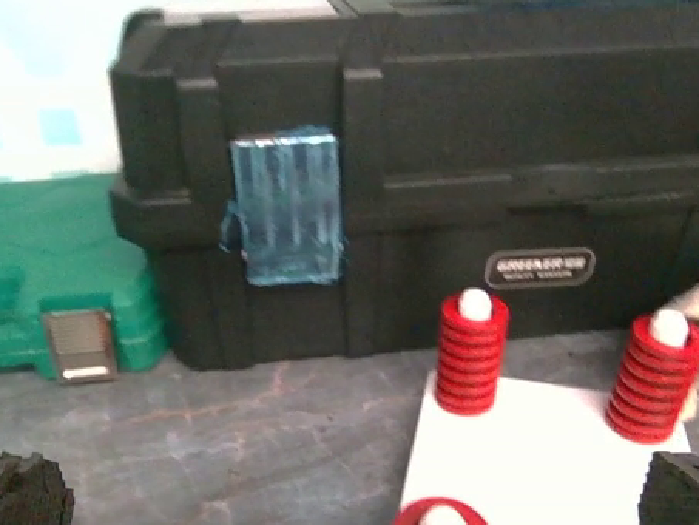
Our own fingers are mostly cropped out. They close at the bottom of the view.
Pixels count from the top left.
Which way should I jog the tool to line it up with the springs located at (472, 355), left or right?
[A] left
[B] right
[B]
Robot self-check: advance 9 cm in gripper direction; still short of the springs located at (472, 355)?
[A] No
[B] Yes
[B]
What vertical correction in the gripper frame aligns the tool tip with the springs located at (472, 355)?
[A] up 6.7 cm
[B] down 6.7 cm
[B]
